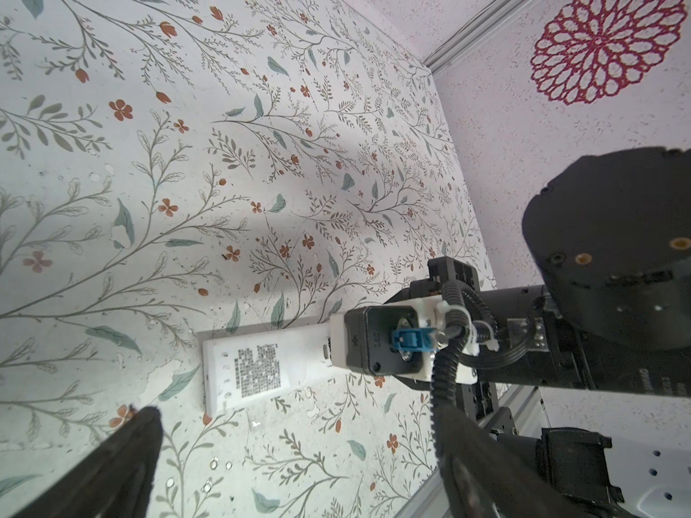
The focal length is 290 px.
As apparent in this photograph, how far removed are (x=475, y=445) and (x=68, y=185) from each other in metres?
0.25

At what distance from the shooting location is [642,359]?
16.0 centimetres

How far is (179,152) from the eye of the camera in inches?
9.00

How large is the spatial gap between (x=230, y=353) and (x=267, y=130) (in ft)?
0.75

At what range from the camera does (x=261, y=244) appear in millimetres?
269

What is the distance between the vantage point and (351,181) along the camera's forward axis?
404mm

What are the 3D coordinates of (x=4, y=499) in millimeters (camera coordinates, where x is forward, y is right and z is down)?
(119, -168, 113)

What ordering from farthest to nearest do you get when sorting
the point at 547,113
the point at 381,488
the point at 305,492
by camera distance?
the point at 547,113 > the point at 381,488 > the point at 305,492

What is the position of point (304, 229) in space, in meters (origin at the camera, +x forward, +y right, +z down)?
(0.315, -0.048, -0.031)

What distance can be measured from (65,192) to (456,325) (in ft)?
0.80

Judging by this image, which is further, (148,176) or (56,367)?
(148,176)

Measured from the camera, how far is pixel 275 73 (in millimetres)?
344

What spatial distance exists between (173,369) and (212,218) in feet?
0.38

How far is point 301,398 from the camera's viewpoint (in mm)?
261

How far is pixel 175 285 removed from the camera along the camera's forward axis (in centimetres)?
20.2

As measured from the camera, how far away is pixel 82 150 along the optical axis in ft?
0.58

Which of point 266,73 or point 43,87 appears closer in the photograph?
point 43,87

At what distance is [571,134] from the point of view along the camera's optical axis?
0.67 meters

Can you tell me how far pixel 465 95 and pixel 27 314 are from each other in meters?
0.91

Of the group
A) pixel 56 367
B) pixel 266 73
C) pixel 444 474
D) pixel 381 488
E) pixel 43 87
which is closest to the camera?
pixel 444 474

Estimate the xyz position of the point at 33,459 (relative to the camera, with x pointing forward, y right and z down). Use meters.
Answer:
(0.129, -0.164, 0.100)

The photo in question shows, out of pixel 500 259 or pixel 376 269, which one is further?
pixel 500 259

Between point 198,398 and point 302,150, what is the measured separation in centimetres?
26.8
